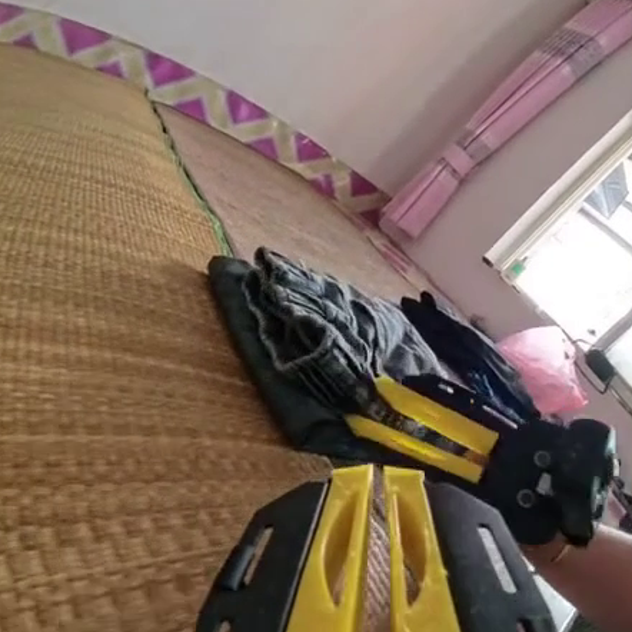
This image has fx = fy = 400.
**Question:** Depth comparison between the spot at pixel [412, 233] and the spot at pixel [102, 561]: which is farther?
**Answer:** the spot at pixel [412, 233]

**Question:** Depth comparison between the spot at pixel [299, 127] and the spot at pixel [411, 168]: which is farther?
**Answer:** the spot at pixel [411, 168]

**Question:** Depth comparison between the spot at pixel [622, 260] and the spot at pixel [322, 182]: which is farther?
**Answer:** the spot at pixel [322, 182]

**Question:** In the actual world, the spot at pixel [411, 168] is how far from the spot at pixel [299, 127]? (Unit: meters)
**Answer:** 0.85 metres

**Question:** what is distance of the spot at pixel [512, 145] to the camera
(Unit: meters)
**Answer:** 2.32 metres

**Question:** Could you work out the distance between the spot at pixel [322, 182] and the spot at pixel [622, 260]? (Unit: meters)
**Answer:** 1.79 metres

